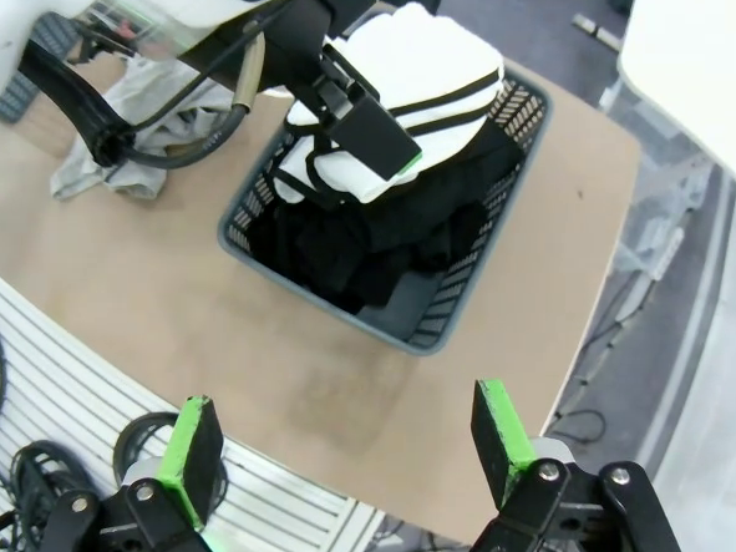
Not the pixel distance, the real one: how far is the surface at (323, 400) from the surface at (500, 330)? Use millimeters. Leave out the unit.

216

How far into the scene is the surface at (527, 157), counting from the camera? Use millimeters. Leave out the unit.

409

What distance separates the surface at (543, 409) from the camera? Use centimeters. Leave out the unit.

49.5

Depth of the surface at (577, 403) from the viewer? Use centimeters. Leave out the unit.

138.9

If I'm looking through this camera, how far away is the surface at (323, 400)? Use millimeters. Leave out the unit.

483

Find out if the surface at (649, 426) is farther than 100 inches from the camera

No

